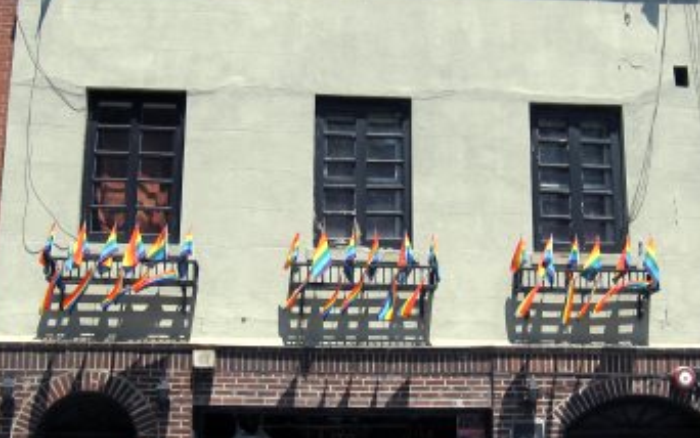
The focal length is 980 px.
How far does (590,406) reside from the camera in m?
10.3

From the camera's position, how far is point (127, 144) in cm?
1090

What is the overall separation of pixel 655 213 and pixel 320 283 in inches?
152

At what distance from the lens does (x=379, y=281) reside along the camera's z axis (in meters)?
10.5

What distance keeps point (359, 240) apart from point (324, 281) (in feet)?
2.06

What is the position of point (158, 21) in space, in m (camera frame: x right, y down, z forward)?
(-2.13, -2.19, 11.14)

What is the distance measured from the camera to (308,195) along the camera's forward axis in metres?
10.7

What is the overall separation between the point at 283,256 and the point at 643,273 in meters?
3.92

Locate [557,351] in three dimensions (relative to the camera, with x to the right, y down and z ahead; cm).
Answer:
(221, 141, 1035)

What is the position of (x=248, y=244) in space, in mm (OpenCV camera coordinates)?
(-1079, 277, 10506)

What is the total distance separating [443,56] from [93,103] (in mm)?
3936

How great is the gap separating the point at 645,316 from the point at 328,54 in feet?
14.9

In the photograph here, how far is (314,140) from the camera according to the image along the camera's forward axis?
430 inches

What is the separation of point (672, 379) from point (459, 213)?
289cm

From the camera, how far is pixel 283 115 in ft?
35.8

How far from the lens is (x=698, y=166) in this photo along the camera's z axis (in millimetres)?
11122

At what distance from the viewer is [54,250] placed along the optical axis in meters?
10.1

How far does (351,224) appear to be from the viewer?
10.8m
